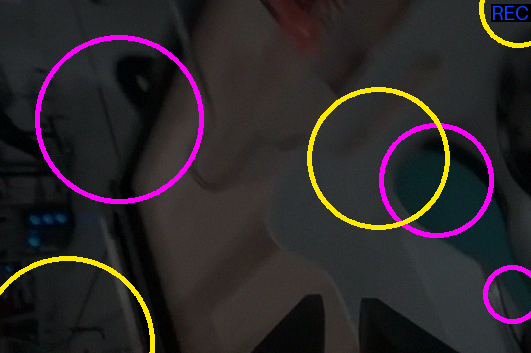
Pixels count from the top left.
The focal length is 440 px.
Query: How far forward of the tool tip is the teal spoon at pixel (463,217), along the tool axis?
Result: 0.083 m
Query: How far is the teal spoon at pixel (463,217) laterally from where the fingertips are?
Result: Right: 0.059 m
